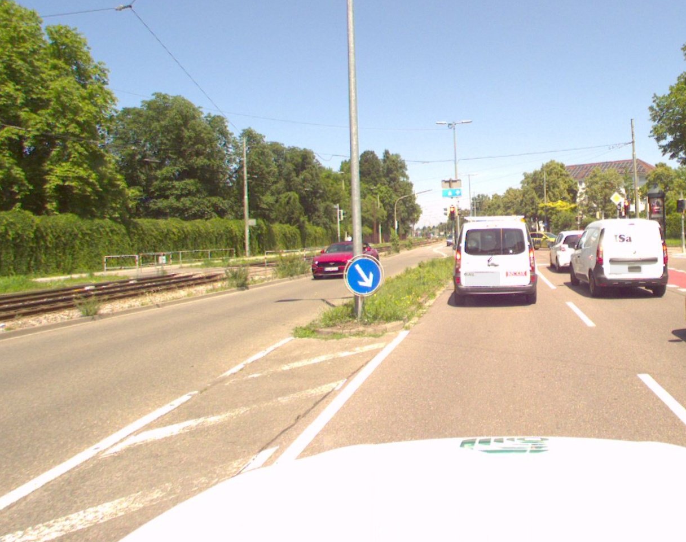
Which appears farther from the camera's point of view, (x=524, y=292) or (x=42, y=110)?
(x=42, y=110)

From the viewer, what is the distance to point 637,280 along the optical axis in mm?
10787

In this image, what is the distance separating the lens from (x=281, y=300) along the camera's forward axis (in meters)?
15.1

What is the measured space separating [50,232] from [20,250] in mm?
1920

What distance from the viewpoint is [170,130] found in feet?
169

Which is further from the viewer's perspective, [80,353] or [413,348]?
[80,353]

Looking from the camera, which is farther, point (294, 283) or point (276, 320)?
point (294, 283)

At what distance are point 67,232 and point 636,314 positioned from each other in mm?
30459

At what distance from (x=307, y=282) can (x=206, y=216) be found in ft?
108

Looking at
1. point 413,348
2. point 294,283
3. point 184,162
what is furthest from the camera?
point 184,162

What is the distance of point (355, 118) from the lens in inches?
373

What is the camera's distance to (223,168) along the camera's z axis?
52.3 m

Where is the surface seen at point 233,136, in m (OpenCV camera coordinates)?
(-8.99, -11.97, 53.07)

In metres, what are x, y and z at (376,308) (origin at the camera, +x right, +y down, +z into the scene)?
(0.67, 0.64, 9.81)

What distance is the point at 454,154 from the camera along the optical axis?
34.3m

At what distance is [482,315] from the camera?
32.2ft

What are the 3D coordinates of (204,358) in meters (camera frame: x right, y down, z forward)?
(-1.62, 1.08, 7.88)

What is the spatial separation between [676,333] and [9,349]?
10312mm

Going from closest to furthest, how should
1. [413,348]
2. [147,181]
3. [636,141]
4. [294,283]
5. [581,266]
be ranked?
[413,348] → [581,266] → [294,283] → [636,141] → [147,181]

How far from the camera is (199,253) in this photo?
1794 inches

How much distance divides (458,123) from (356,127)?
2646 centimetres

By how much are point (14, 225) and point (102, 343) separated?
22448mm

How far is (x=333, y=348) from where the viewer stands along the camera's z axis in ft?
25.7
